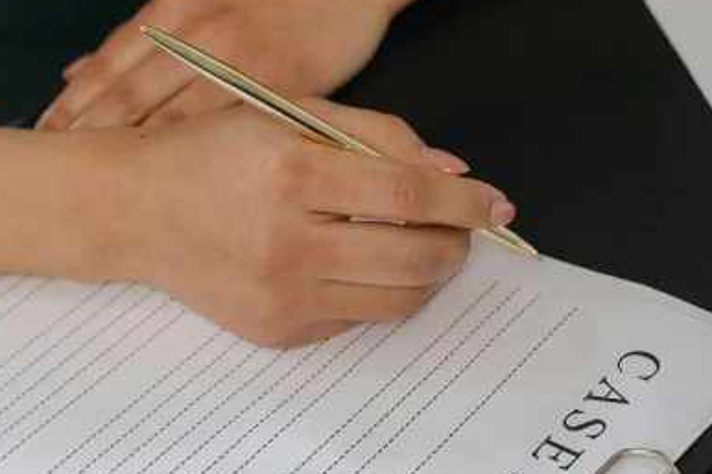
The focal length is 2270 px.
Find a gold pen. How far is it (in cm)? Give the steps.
Location: (296, 117)
Edge pixels: (141, 28), (535, 257)
Apparent span = √((535 - 141)² + (257 - 28)²) = 456 px
True span ≈ 13.9 cm
Distance = focal length · true span / apparent span = 2270 · 13.9 / 456 = 69.2 cm
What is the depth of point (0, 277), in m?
0.753
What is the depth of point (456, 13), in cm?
84.1
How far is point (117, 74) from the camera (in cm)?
82.5
